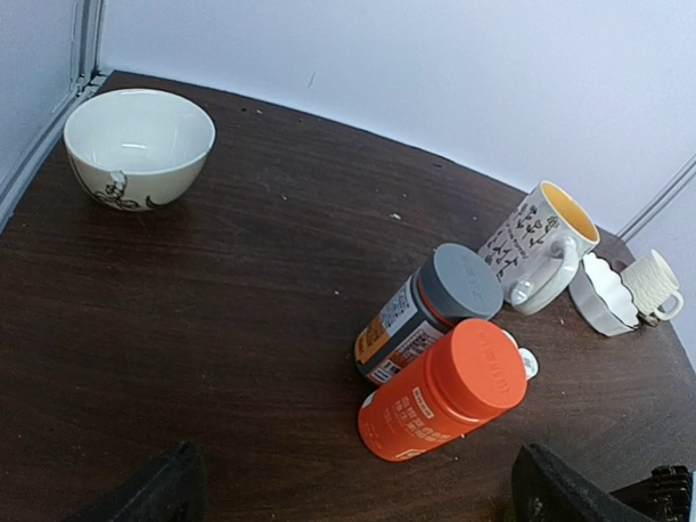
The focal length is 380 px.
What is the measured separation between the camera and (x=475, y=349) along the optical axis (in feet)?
0.588

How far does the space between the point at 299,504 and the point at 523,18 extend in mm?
611

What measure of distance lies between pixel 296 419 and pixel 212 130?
219 millimetres

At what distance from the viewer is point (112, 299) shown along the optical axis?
0.223 meters

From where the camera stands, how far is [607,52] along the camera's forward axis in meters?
0.472

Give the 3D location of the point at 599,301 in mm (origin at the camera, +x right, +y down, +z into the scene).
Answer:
(331, 51, 429)

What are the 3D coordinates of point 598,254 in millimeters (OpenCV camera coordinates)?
(495, -15, 649)

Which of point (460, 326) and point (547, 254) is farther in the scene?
point (547, 254)

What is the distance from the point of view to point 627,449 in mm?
332

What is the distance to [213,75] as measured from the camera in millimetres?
451

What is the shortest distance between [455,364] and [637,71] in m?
0.692

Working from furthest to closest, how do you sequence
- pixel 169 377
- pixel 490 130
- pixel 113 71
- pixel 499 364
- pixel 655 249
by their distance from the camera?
pixel 655 249 → pixel 490 130 → pixel 113 71 → pixel 169 377 → pixel 499 364

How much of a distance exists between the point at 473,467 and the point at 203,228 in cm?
28.2

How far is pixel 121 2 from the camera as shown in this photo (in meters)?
0.346

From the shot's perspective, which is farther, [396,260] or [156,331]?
[396,260]

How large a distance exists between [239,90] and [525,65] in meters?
0.422

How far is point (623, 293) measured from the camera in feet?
1.636

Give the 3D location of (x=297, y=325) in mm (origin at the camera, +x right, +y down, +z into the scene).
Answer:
(-36, 47, 274)

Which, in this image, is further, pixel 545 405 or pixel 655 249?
pixel 655 249

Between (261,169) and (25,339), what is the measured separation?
26.5 centimetres

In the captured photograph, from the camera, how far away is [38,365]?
172 mm

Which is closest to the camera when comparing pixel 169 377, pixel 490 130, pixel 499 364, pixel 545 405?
pixel 499 364

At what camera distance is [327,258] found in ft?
1.086
